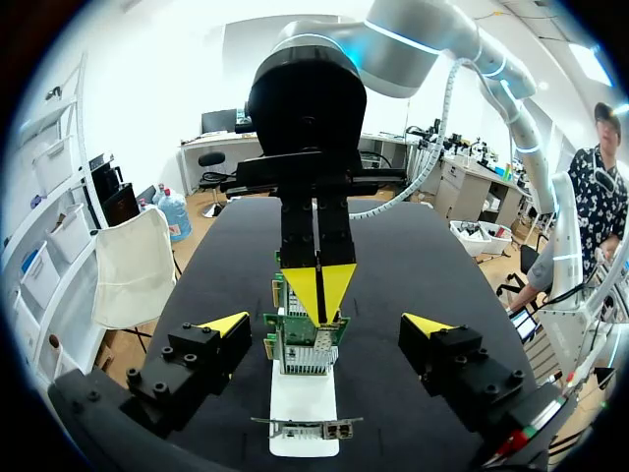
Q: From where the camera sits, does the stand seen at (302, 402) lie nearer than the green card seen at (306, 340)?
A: no
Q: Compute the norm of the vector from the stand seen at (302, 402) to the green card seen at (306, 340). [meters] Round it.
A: about 0.12 meters
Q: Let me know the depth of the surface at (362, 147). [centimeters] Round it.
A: about 254 centimeters
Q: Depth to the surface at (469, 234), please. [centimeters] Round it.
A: about 160 centimeters
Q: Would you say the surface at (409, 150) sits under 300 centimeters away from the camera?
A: yes
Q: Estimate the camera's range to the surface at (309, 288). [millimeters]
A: about 125 millimeters
